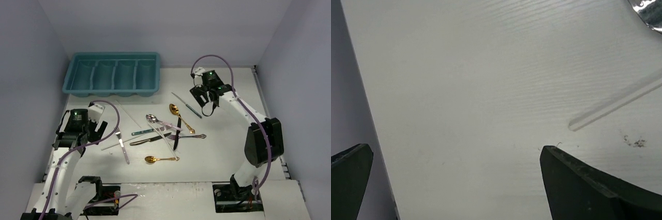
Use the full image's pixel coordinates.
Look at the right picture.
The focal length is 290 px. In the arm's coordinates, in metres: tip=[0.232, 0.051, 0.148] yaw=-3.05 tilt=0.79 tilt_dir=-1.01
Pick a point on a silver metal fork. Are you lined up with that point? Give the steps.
Silver metal fork: pixel (657, 5)
Spot straight below the gripper: (521, 111)
Gap right in the image: about 0.102 m
Gap up in the image: about 0.089 m
Image right, in the arm's axes = (cos(yaw), sin(yaw)) = (cos(-3.05), sin(-3.05)) = (-0.996, -0.091)
Image up, in the arm's axes = (-sin(yaw), cos(yaw)) = (0.091, -0.996)
Move = gap right * image right + gap up * image up = 0.102 * (-0.996, -0.091) + 0.089 * (0.091, -0.996) = (-0.093, -0.098) m
Goal = tip + move = (0.232, 0.051) + (-0.093, -0.098) = (0.139, -0.047) m
Length of the move = sqrt((-0.093)^2 + (-0.098)^2) = 0.135 m
Lined up (within 0.02 m)? 0.135 >= 0.02, so no
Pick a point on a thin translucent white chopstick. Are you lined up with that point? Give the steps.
Thin translucent white chopstick: pixel (625, 102)
Spot straight below the gripper: (521, 111)
Gap right in the image: about 0.088 m
Gap up in the image: about 0.015 m
Image right, in the arm's axes = (cos(yaw), sin(yaw)) = (cos(-3.05), sin(-3.05)) = (-0.996, -0.091)
Image up, in the arm's axes = (-sin(yaw), cos(yaw)) = (0.091, -0.996)
Move = gap right * image right + gap up * image up = 0.088 * (-0.996, -0.091) + 0.015 * (0.091, -0.996) = (-0.086, -0.023) m
Goal = tip + move = (0.232, 0.051) + (-0.086, -0.023) = (0.146, 0.028) m
Length of the move = sqrt((-0.086)^2 + (-0.023)^2) = 0.089 m
Lined up (within 0.02 m)? 0.089 >= 0.02, so no
